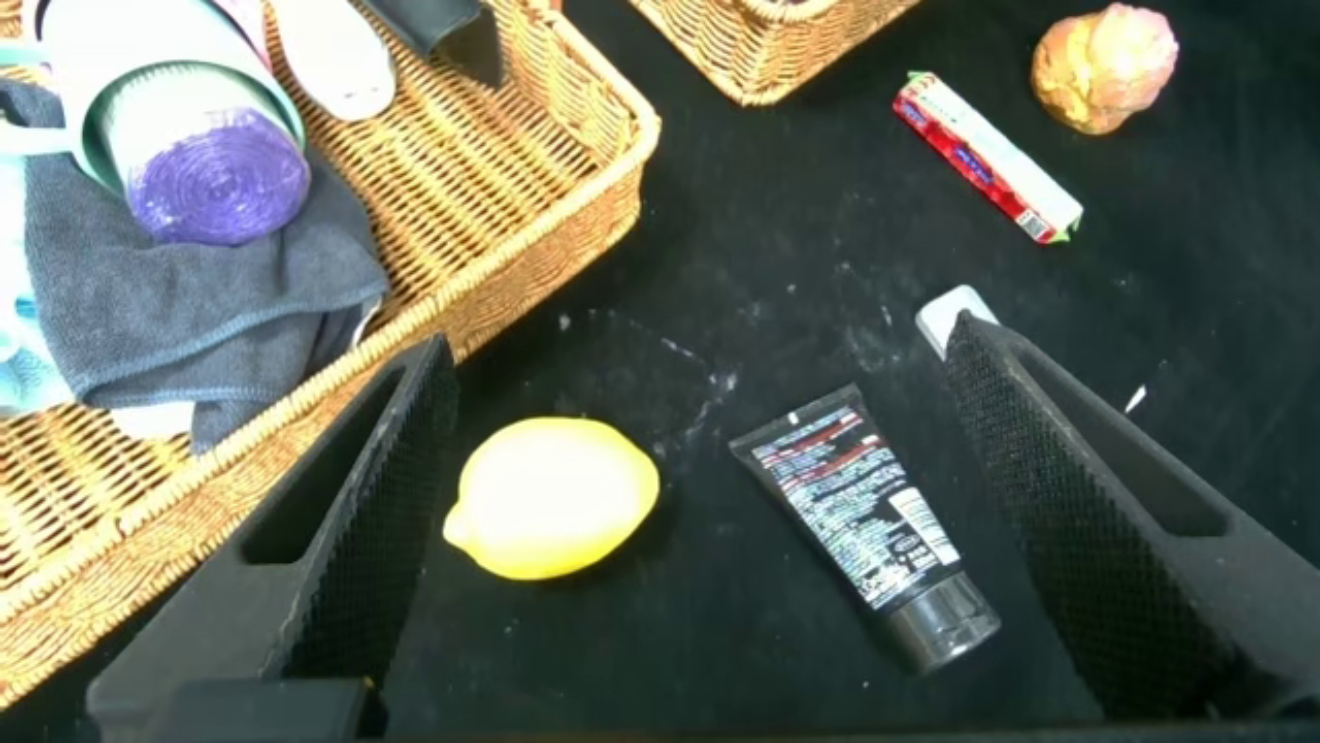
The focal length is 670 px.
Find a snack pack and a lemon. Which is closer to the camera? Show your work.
Snack pack: at (986, 157), depth: about 39.4 cm
Lemon: at (551, 496), depth: about 25.9 cm
Comparison: 25.9 < 39.4
Closer: lemon
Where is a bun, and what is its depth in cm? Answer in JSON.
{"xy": [1104, 67], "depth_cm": 39.9}
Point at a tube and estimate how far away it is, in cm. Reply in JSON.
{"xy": [867, 521], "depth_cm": 29.6}
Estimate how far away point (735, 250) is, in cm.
37.2
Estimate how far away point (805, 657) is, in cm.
30.1
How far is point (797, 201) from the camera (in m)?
0.390
